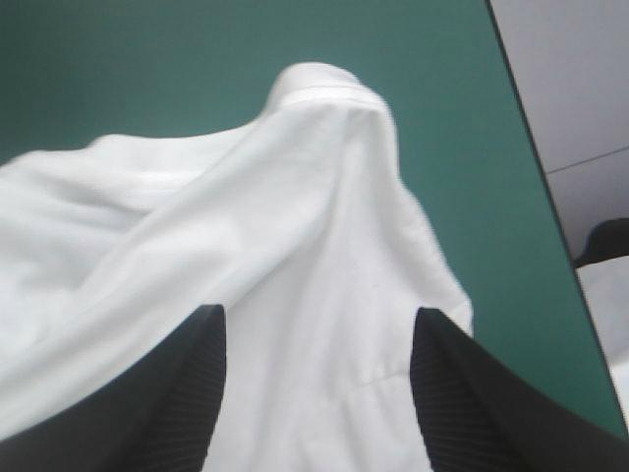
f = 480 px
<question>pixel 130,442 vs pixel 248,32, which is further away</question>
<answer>pixel 248,32</answer>
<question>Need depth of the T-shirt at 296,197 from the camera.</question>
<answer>229 mm</answer>
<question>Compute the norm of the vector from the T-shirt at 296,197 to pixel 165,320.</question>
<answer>83 mm</answer>
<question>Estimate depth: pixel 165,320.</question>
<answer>225 mm</answer>
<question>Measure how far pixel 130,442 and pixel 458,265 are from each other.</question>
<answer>191 mm</answer>
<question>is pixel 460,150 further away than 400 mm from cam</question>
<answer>no</answer>
